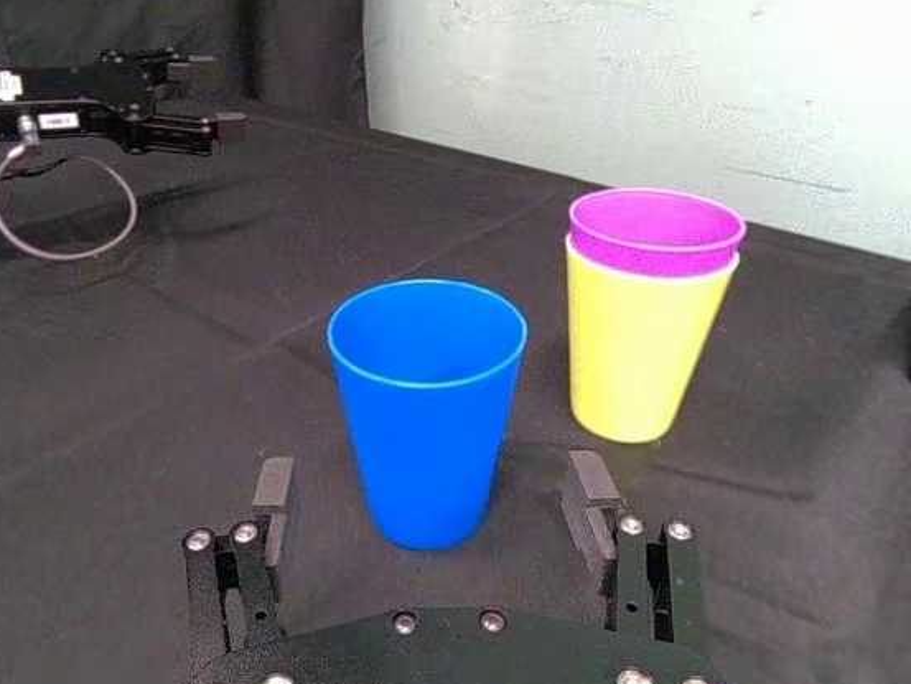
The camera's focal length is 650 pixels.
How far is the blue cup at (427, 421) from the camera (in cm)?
22.9
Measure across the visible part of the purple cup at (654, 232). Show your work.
True size ≈ 5.8 cm
Endpoints: (571, 226), (742, 239)
Apparent size = √((742 - 571)² + (239 - 226)²) = 171 px
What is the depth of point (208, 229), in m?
0.488
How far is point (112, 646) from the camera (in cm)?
20.3
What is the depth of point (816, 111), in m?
0.636
